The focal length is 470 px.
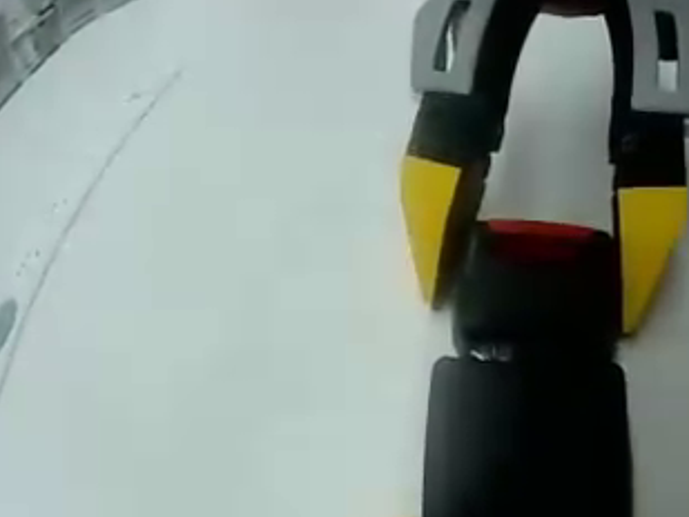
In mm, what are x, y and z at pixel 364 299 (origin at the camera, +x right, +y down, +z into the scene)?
(7, 15, 173)

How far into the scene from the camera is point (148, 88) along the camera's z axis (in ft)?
1.23

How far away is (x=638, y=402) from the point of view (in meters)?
0.12

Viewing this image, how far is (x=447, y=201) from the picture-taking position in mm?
151

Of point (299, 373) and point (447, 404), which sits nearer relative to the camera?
point (447, 404)

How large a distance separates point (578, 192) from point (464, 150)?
2.53 inches

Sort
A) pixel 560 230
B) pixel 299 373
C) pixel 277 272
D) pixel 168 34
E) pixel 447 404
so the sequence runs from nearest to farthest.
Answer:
pixel 447 404 → pixel 560 230 → pixel 299 373 → pixel 277 272 → pixel 168 34

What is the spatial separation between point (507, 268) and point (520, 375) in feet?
0.12

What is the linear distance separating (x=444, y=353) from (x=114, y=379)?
0.14 meters

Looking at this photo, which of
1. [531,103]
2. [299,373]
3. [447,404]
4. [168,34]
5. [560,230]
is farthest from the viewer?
[168,34]

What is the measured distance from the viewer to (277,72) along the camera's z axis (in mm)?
311

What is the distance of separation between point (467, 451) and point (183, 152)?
0.24 metres

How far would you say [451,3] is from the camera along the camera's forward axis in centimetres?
14.8

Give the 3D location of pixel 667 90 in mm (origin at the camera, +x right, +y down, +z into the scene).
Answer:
(91, -55, 112)

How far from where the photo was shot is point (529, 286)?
129 mm

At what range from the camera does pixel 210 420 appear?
161 millimetres

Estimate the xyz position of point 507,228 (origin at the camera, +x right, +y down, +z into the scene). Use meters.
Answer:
(0.051, -0.010, 0.143)

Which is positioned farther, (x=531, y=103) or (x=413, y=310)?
(x=531, y=103)

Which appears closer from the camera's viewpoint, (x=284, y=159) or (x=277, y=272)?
(x=277, y=272)

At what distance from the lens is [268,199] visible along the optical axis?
0.22 meters

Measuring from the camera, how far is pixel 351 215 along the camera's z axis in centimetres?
20.2

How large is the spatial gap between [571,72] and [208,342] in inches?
9.19

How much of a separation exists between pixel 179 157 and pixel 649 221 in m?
0.25
